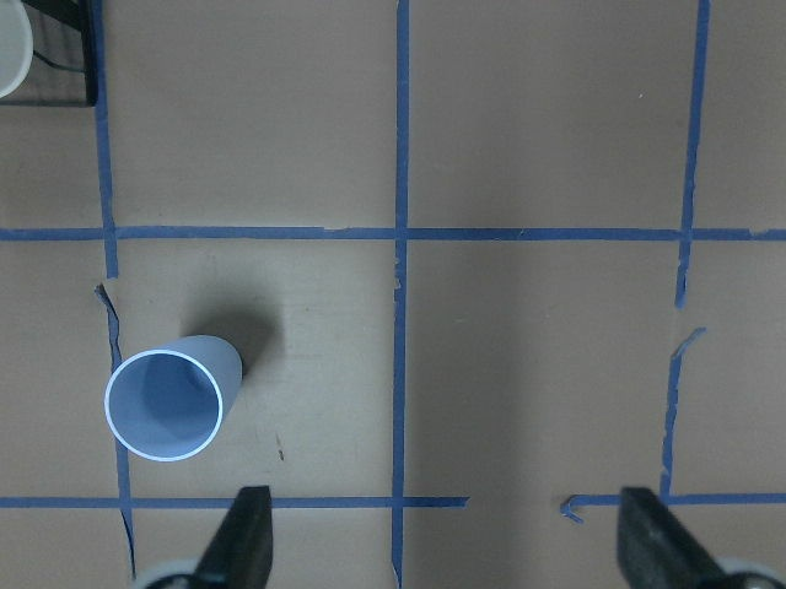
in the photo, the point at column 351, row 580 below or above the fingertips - below
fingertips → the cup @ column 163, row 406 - 34.4 centimetres
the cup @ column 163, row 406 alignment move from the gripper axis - left by 19.5 centimetres, then down by 6.0 centimetres
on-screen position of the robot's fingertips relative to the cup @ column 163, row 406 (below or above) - below
